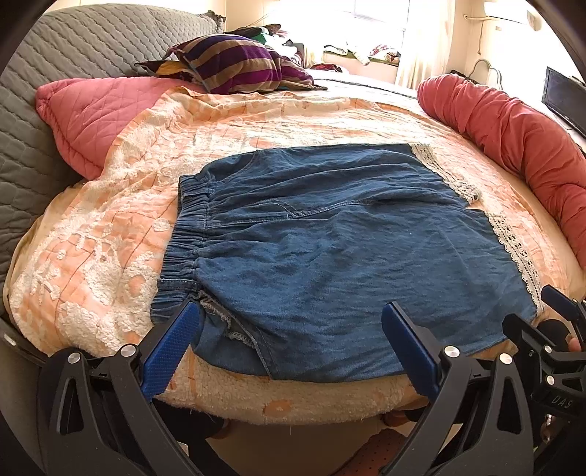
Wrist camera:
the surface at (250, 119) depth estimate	49.8 centimeters.
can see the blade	No.
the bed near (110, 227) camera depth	22.3 centimeters.
